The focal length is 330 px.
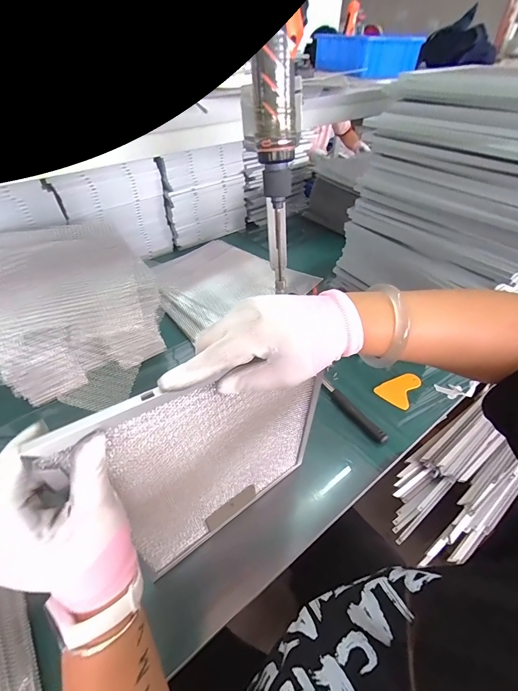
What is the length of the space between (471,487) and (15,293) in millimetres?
955

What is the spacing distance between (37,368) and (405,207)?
0.75 m

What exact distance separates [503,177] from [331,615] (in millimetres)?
585

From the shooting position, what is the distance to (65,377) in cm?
64.9

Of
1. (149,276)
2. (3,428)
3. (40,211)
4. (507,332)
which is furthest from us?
(3,428)

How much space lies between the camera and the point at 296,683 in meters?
0.24

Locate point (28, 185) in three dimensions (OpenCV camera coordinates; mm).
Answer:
(-526, -364, 749)

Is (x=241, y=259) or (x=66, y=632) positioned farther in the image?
(x=241, y=259)

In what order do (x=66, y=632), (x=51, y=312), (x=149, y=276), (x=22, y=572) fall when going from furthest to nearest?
(x=149, y=276)
(x=51, y=312)
(x=66, y=632)
(x=22, y=572)

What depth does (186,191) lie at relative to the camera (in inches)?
39.43

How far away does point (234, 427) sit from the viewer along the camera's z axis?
0.35 meters

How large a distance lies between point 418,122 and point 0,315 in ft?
2.42

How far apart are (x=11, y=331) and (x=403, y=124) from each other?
0.71 m

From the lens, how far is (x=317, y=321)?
0.864ft

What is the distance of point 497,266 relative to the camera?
53.2 centimetres

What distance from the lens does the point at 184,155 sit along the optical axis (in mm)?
930

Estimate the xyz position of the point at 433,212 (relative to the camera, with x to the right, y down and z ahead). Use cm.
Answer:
(30.0, -22.9, 56.4)

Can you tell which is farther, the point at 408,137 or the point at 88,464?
the point at 408,137

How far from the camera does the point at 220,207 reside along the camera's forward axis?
1084mm

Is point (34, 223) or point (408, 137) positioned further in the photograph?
point (34, 223)

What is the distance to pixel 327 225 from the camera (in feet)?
4.08

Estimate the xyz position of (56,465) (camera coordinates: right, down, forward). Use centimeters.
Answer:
(-14.4, 8.6, 23.4)

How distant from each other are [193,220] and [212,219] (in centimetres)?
6.7
